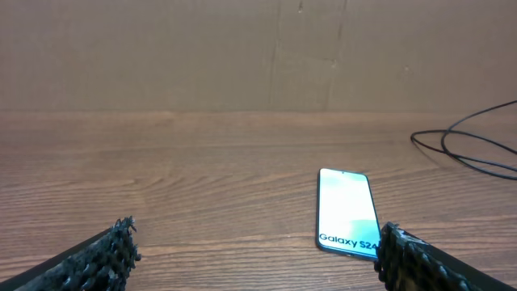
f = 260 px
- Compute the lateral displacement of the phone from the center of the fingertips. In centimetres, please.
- Laterally, the phone lies away from the gripper tips by 10.9 centimetres right.
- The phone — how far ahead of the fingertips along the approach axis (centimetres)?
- The along-axis distance from the fingertips to the phone works out to 17.6 centimetres.
